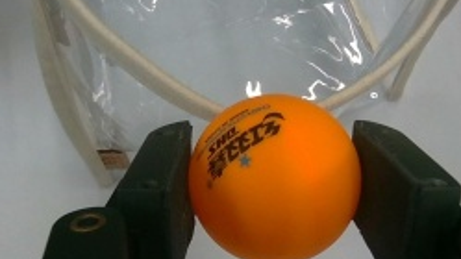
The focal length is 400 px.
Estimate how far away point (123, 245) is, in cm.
6.8
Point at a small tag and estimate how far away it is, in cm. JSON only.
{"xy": [115, 158], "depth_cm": 27.1}
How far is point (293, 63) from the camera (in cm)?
33.4
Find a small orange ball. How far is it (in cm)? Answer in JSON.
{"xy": [274, 174], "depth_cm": 8.7}
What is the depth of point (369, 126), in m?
0.102
